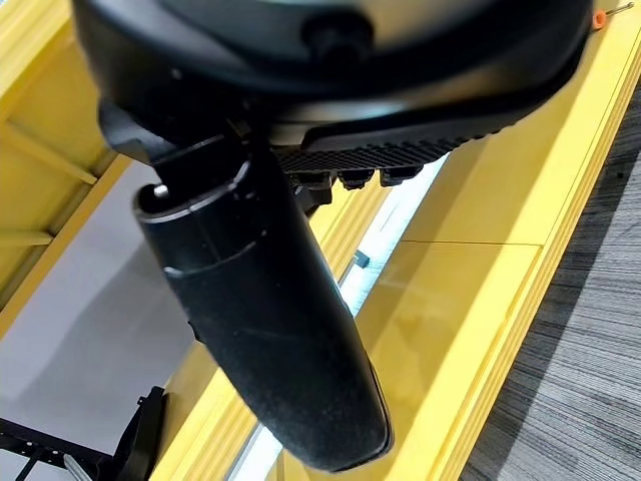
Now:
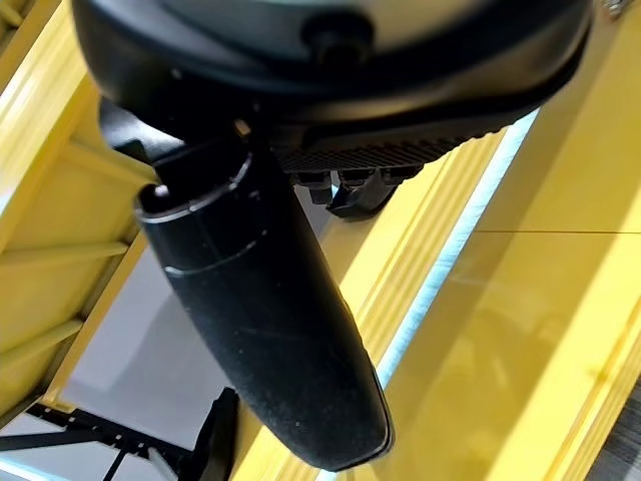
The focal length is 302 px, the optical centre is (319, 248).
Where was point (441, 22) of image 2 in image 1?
on the gripper
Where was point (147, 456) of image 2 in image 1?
[63, 464]
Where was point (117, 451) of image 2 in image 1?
[27, 458]
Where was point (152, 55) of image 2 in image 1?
on the gripper
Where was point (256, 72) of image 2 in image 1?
on the gripper
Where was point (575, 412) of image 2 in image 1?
[464, 390]
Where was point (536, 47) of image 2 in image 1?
on the gripper
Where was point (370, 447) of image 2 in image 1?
on the gripper
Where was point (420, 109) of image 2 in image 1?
on the gripper
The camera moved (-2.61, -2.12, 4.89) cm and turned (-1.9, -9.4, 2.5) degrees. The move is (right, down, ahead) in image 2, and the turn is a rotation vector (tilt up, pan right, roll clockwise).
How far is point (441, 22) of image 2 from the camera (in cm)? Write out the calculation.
Same point in image 1: it moves with the camera, so can't triangulate
Depth ≈ 4.5 cm
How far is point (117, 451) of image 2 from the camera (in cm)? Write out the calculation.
Same point in image 1: (27, 458)
Lens distortion: too large to triangulate
Depth ≈ 73.9 cm
